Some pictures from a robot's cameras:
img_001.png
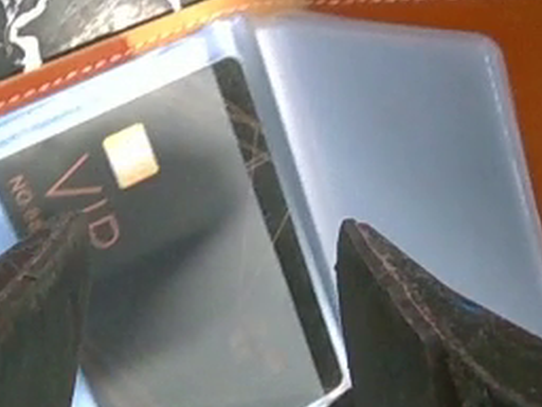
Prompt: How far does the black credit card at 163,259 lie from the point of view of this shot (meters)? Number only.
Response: 0.171

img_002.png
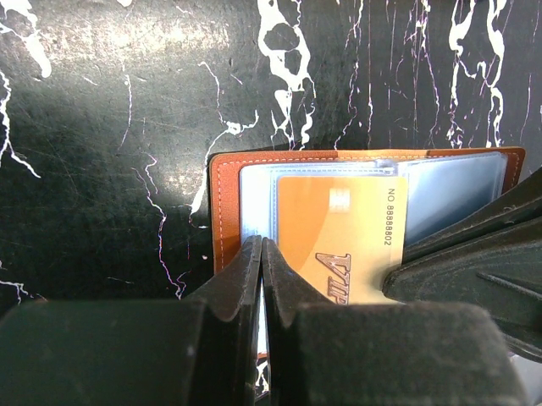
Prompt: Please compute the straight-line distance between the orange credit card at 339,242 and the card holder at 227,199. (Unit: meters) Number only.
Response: 0.053

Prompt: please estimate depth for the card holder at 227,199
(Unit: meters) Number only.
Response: 0.141

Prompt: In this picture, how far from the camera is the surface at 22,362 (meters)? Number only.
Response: 0.030

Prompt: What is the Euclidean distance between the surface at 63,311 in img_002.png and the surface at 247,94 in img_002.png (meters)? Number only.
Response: 0.119

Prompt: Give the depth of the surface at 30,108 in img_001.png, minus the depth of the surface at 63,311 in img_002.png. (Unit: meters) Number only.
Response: 0.118

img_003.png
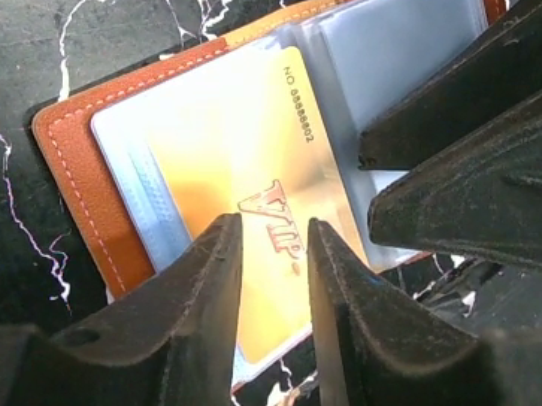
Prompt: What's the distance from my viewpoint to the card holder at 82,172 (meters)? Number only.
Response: 0.150

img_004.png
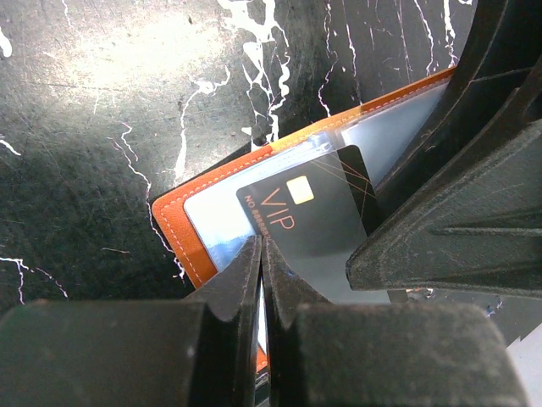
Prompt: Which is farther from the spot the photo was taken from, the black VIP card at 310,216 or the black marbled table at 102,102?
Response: black VIP card

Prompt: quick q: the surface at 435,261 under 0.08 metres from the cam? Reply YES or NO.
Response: NO

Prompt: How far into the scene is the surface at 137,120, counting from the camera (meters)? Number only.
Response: 0.127

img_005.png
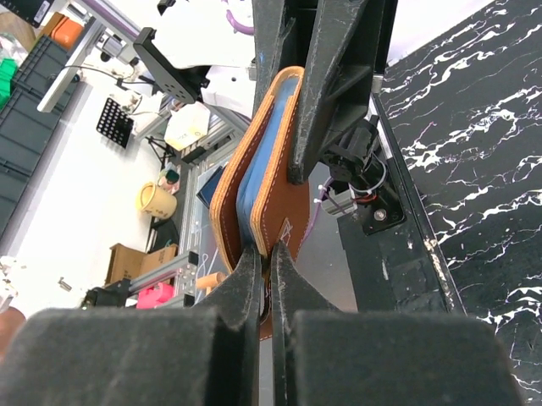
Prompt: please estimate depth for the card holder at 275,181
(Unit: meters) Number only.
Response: 0.113

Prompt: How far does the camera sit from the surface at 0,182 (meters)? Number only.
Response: 1.877

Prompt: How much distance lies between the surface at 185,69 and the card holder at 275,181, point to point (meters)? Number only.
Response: 0.380

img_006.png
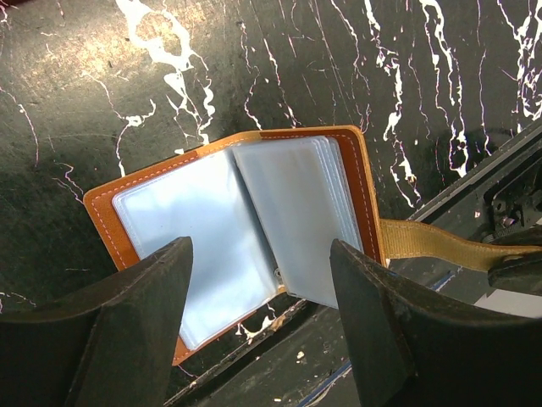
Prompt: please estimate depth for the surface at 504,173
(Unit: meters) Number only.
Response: 0.308

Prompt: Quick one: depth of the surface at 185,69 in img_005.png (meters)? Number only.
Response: 0.433

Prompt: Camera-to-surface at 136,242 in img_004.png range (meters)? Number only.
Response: 0.136

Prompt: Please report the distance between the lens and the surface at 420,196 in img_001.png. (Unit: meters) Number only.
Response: 0.157

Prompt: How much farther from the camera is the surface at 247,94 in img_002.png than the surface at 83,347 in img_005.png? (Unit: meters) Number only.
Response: 0.106

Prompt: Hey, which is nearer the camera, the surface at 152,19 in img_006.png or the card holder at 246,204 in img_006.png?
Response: surface at 152,19 in img_006.png

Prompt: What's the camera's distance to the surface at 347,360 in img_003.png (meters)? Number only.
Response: 0.082

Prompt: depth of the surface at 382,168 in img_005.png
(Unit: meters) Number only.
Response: 0.533

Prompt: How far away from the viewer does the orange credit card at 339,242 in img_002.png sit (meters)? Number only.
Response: 0.147

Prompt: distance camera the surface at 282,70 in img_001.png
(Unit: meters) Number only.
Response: 0.167

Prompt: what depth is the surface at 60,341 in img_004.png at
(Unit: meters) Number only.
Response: 0.031

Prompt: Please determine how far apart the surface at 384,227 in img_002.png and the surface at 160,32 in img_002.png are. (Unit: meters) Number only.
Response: 0.115

